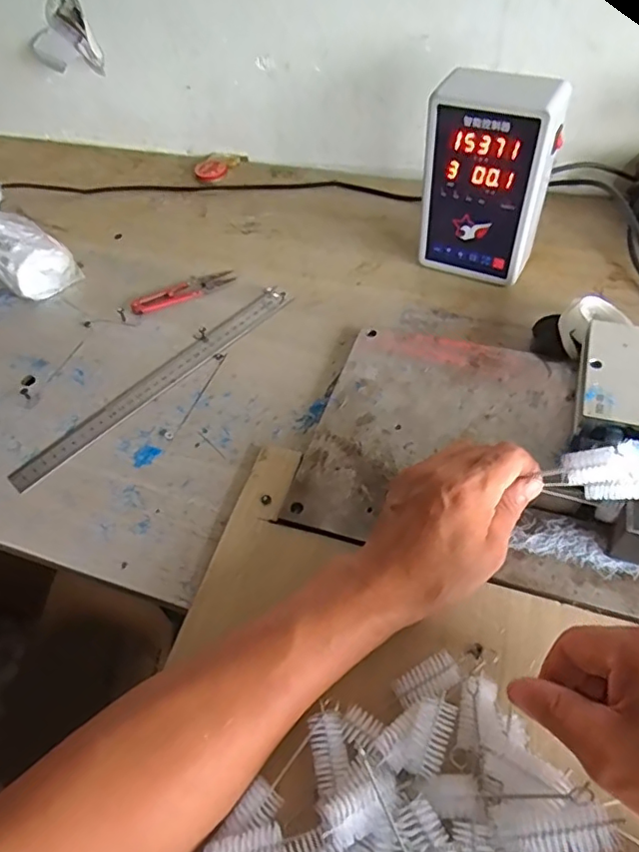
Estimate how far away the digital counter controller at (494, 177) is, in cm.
54.9
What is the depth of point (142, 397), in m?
0.550
